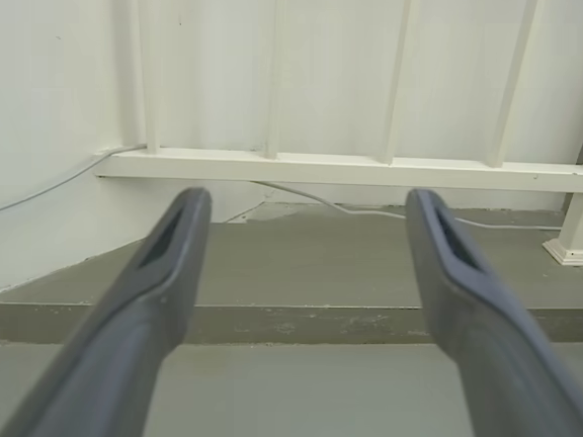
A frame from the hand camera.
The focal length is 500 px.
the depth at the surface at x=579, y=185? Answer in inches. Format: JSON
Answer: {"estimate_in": 33.2}
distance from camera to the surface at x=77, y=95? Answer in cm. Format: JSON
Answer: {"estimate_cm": 68.6}
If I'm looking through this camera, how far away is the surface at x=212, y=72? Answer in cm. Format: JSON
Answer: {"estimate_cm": 85.9}
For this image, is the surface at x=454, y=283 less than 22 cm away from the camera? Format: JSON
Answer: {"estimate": true}
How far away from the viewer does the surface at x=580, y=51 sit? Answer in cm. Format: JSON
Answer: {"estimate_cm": 95.2}
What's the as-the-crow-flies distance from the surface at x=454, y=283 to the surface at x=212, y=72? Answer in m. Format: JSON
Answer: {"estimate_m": 0.836}
